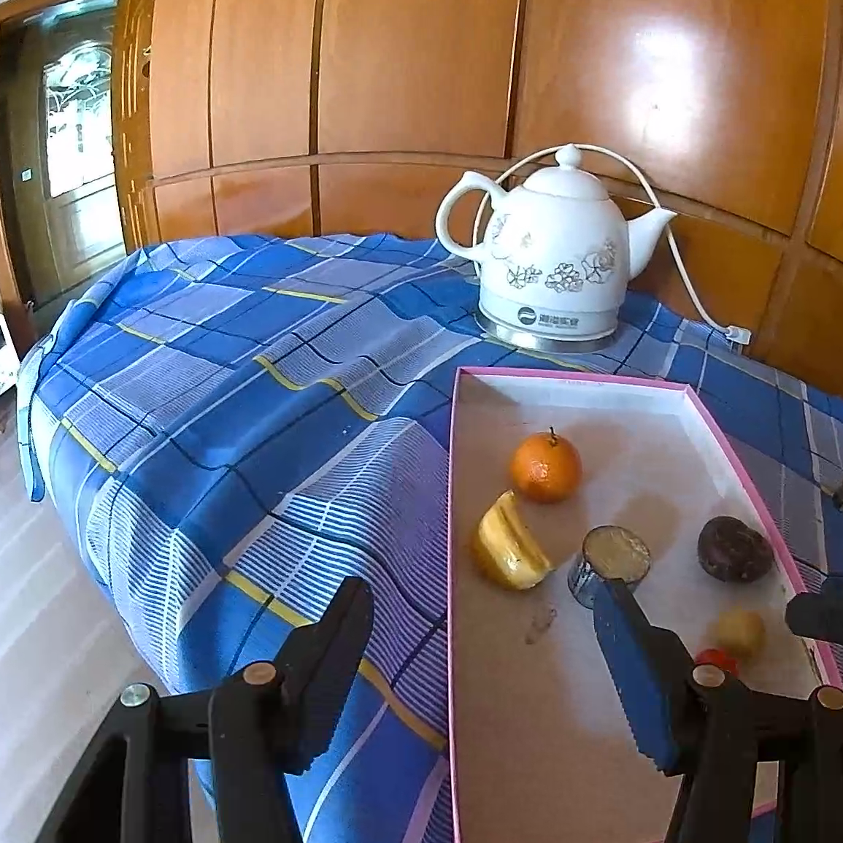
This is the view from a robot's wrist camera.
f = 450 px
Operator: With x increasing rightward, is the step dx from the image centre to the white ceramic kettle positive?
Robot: yes
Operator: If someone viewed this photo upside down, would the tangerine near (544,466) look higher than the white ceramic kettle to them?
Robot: yes
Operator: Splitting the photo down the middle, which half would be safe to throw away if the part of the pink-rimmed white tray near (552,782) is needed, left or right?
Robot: left
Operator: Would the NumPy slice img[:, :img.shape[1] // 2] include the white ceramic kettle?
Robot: no
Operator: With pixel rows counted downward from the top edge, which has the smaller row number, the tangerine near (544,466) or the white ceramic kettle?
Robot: the white ceramic kettle
